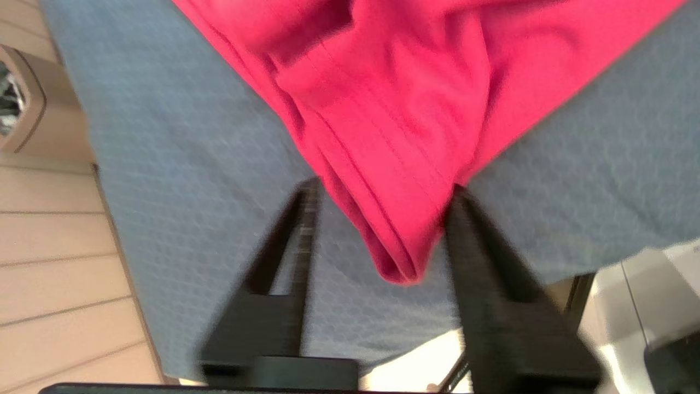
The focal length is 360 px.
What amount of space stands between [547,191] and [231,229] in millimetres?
144

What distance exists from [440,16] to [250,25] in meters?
0.060

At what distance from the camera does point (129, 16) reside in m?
0.195

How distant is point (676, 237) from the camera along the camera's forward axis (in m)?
0.164

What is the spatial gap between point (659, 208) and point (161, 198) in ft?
0.765

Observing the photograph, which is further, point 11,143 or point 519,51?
point 11,143

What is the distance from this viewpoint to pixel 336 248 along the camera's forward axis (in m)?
0.166

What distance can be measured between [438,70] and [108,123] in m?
0.190

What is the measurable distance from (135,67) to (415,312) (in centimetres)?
19.9

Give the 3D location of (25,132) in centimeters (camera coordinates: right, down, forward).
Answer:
(-65.0, -14.2, 70.4)

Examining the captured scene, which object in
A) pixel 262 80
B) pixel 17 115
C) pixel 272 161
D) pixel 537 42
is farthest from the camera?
pixel 17 115

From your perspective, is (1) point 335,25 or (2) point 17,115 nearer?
(1) point 335,25

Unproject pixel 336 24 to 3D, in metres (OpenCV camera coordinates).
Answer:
(-0.005, -0.057, 0.114)

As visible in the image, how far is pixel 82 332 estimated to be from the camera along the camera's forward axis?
0.797 m

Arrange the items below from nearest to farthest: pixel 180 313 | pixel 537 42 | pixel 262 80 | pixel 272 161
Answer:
pixel 537 42 < pixel 262 80 < pixel 272 161 < pixel 180 313

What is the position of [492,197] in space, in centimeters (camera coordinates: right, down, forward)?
(5.9, -0.2, 15.0)

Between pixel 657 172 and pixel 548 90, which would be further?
pixel 657 172

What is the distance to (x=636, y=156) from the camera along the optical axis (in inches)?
5.34

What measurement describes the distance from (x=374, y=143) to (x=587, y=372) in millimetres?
77

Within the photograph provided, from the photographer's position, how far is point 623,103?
0.425ft

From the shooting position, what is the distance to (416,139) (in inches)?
4.31

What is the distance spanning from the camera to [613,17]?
10.8 cm

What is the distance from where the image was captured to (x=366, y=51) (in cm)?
10.7
